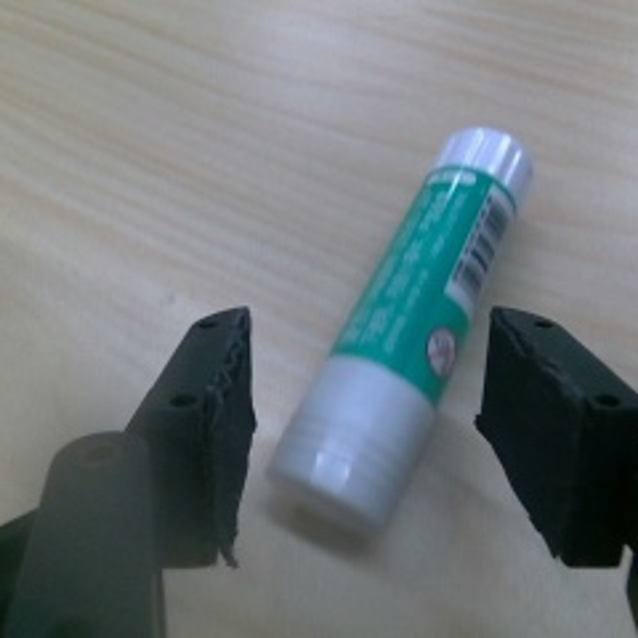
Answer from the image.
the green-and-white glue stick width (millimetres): 23
